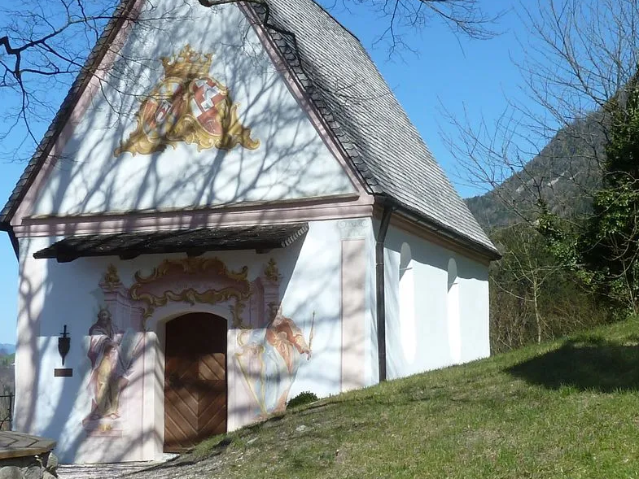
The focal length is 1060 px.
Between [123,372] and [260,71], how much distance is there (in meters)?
5.04

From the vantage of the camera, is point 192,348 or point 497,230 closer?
point 192,348

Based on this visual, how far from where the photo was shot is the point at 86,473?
13.6 m

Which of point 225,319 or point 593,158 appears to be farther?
point 593,158

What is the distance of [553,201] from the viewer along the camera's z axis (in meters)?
26.1

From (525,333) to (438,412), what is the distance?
19503 millimetres

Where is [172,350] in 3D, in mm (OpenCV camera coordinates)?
(-2291, 1724, 16622)

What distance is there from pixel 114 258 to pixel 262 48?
3.94 m

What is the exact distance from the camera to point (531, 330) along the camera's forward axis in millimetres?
28966

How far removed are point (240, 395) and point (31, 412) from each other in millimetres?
3446

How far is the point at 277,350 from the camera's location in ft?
50.3

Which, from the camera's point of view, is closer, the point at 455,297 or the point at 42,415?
the point at 42,415

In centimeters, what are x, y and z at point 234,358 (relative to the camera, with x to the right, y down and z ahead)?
(-123, 172, 1558)

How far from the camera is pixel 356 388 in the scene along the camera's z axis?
14715mm

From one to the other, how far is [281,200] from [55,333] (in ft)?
13.7

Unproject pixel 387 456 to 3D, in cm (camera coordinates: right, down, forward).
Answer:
(56, 179, 888)

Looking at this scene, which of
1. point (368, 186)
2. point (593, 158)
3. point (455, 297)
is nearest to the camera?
point (368, 186)

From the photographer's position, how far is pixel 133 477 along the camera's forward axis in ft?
39.1

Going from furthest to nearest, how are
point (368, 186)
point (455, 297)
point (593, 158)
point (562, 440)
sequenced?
1. point (593, 158)
2. point (455, 297)
3. point (368, 186)
4. point (562, 440)

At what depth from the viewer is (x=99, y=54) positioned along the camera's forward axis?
656 inches

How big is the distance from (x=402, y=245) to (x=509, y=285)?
45.3 ft

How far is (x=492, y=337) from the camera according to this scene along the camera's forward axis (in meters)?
30.4

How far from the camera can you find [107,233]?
655 inches
